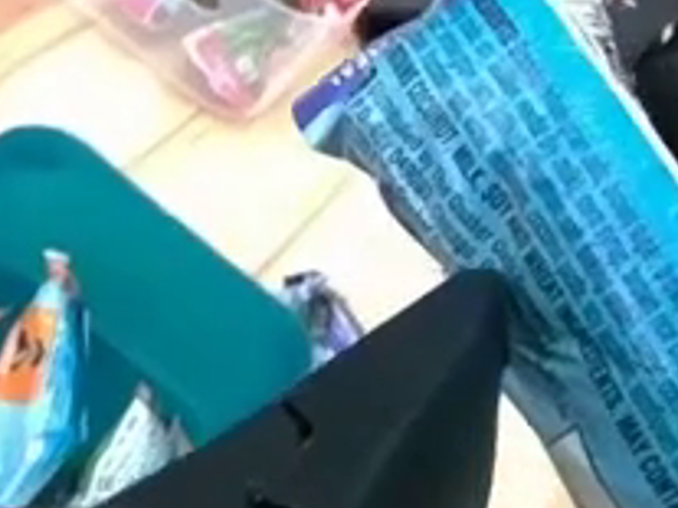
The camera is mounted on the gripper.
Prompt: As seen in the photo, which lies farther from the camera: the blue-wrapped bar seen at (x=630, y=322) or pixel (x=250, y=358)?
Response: pixel (x=250, y=358)

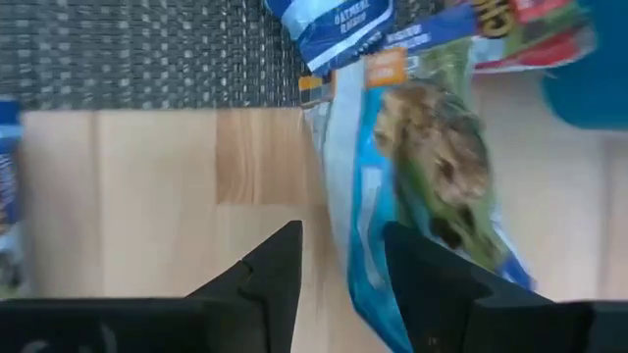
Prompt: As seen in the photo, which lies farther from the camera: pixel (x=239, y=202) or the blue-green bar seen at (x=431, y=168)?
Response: pixel (x=239, y=202)

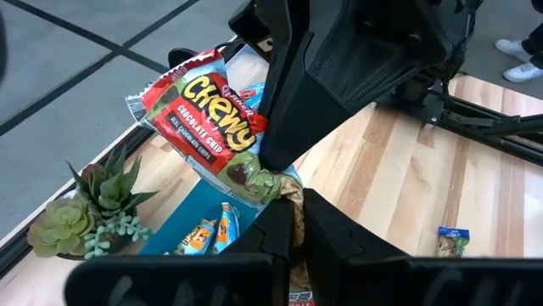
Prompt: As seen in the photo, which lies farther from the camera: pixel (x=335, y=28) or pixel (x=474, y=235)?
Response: pixel (x=474, y=235)

